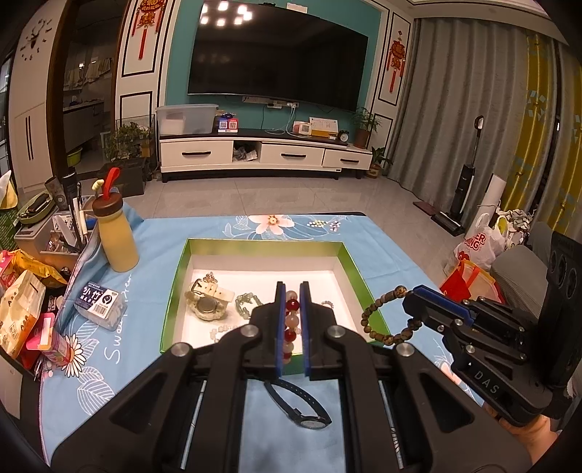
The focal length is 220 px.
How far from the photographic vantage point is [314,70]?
1.727 metres

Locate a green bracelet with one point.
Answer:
[246,299]

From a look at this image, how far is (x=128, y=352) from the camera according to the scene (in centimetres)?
22.0

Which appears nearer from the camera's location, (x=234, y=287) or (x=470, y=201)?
(x=234, y=287)

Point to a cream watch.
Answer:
[204, 296]

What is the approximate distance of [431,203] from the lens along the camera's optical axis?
213.2 centimetres

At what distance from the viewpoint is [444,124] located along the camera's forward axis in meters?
1.771

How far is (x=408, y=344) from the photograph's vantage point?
6.6cm

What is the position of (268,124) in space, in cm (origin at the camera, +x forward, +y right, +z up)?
(198.3, -21.7, 101.8)

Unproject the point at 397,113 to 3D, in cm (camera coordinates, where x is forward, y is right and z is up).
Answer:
(230.6, 134.2, 147.1)

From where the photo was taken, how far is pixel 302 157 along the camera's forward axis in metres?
1.958

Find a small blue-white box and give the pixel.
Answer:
[97,298]

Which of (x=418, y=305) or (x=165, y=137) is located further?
(x=165, y=137)

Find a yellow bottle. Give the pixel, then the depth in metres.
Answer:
(114, 233), 0.301 metres

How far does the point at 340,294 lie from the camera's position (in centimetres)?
39.0

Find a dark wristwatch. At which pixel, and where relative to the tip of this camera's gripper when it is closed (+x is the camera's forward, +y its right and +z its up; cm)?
(301, 409), offset (8.3, 1.3, -18.9)

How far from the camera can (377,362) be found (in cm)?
6.7

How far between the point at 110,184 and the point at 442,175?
2.591 m

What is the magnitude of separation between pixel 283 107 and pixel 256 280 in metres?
1.985

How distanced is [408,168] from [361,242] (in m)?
2.360

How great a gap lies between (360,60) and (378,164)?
1302mm

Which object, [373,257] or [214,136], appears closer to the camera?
[373,257]

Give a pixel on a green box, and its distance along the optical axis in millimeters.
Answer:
(184,277), 312 millimeters
